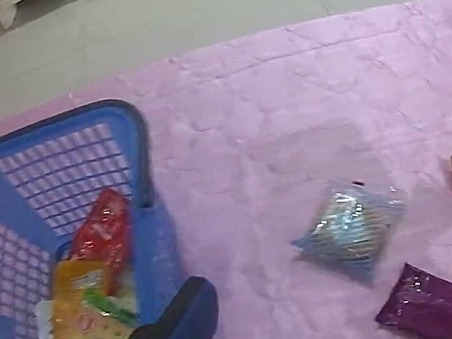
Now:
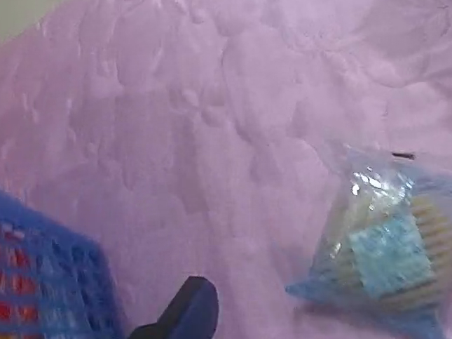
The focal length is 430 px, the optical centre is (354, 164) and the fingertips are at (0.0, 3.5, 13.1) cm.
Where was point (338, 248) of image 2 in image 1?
[321, 225]
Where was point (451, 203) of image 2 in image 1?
[381, 207]
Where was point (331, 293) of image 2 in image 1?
[316, 246]
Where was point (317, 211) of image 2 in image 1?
[310, 208]
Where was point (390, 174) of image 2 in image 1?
[352, 192]
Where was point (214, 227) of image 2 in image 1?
[250, 213]
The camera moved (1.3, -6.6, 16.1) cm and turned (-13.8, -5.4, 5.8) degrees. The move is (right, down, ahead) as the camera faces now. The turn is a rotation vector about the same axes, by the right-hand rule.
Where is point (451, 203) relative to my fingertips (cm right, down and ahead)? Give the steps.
Same point in image 1: (381, 207)
Lens distortion: small
With the camera's turn undone = (381, 207) rotated by (13.8, 5.4, -5.8) degrees = (421, 98)
Shift in y = 98 - 203 = -105 px
Pixels from centre = 98 - 164 = -66 px
Depth = (focal length * move down - pixels from centre * move ahead) / shift = (430 * (-6.6) - (-66) * 16.1) / (-105) = (-2838 - (-1062.6)) / (-105) = -1775.4 / (-105) = 16.9 cm
Right of the camera = (x - centre x) * depth / focal length = (451 - 354) * 16.9 / 430 = 3.8 cm
Down from the camera = (y - centre y) * depth / focal length = (203 - 164) * 16.9 / 430 = 1.5 cm
From the fingertips = (right, down, depth) - fingertips = (3.8, 1.5, 16.9) - (0.0, 3.5, 13.1) = (3.8, -2.0, 3.8) cm
Would closing now pinch that exact spot? no
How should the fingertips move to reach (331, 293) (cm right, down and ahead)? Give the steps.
Same point in image 1: (316, 246)
Lens distortion: small
With the camera's turn undone = (316, 246) rotated by (13.8, 5.4, -5.8) degrees = (360, 143)
Shift in y = 143 - 293 = -150 px
Pixels from centre = 143 - 164 = -21 px
Depth = (focal length * move down - pixels from centre * move ahead) / shift = (430 * (-6.6) - (-21) * 16.1) / (-150) = (-2838 - (-338.1)) / (-150) = -2499.9 / (-150) = 16.7 cm
Right of the camera ~ -0.9 cm
Down from the camera ~ 5.2 cm
From the fingertips = (right, down, depth) - fingertips = (-0.9, 5.2, 16.7) - (0.0, 3.5, 13.1) = (-0.9, 1.7, 3.6) cm
Would closing now pinch that exact spot? no
